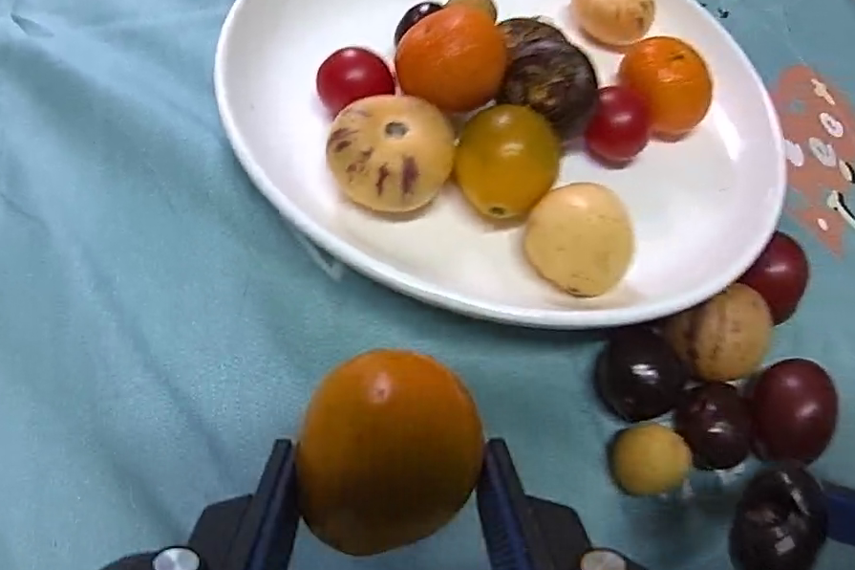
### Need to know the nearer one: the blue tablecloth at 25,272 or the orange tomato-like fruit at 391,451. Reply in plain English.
Of the blue tablecloth at 25,272 and the orange tomato-like fruit at 391,451, the camera is closer to the orange tomato-like fruit.

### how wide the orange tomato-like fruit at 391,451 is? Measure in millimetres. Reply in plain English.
The width across the orange tomato-like fruit at 391,451 works out to 37 mm.

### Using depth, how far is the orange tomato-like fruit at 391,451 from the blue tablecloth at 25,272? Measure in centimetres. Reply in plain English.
The straight-line distance between the orange tomato-like fruit at 391,451 and the blue tablecloth at 25,272 is 18.4 cm.

